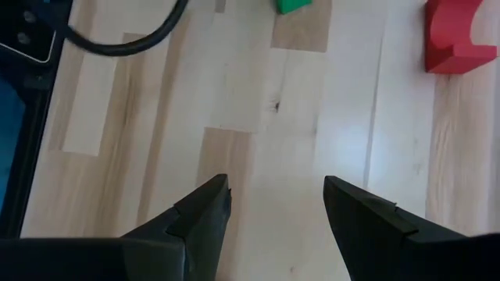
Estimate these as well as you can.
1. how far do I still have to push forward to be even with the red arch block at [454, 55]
Estimated 8.4cm.
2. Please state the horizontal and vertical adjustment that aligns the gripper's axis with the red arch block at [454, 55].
Go 12.5cm right and 5.1cm up.
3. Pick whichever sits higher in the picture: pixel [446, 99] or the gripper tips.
Pixel [446, 99] is higher in the picture.
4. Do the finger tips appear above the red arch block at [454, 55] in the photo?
No.
